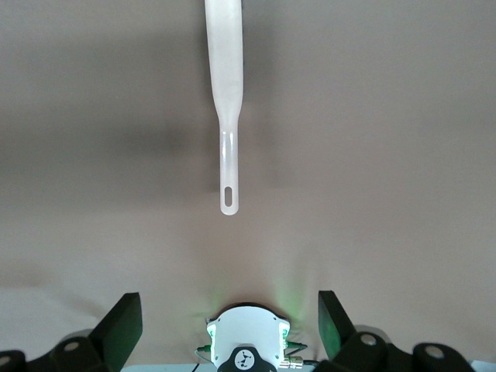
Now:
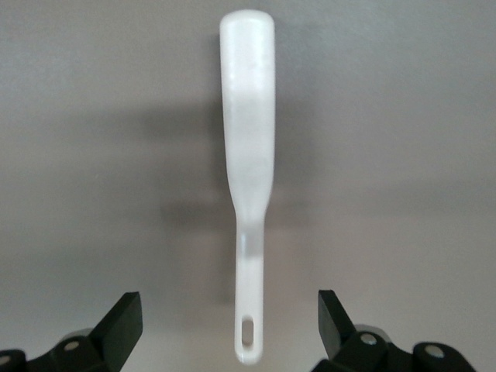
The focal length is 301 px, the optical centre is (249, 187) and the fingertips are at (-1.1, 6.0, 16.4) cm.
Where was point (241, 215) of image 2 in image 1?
[222, 119]
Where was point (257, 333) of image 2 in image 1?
[235, 197]
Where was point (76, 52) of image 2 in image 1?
out of view
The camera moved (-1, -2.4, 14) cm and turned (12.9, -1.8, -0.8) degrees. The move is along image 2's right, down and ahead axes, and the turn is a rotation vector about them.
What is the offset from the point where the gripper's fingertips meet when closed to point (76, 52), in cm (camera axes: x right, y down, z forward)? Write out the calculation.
Match in image 1: out of view, so can't triangulate
Estimated depth ≈ 25.5 cm
Right of the camera ≈ -14.9 cm
Down from the camera ≈ -11.6 cm
From the fingertips = (right, down, depth) - fingertips = (-14.9, -11.6, 25.5) - (-1.1, 6.0, 16.4) = (-13.8, -17.6, 9.1) cm
Is that point where the fingertips would close? no
